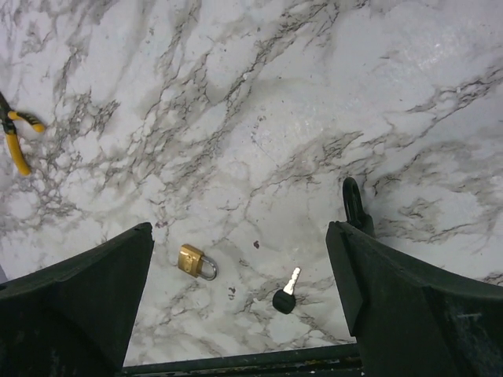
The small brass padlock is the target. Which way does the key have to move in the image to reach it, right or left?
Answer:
left
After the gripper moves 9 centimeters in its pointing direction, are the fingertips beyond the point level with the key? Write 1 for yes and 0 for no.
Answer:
1
